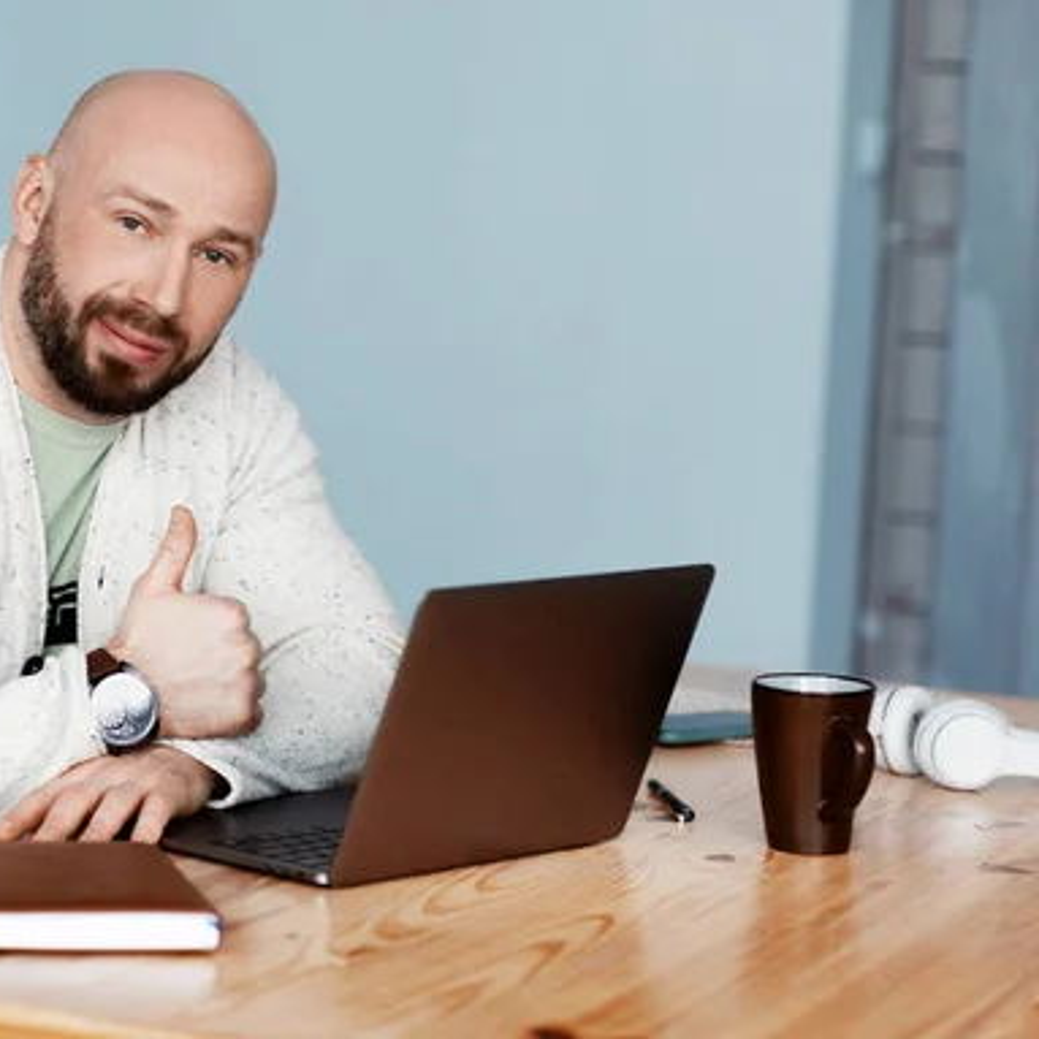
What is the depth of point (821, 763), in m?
2.383
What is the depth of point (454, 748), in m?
2.330
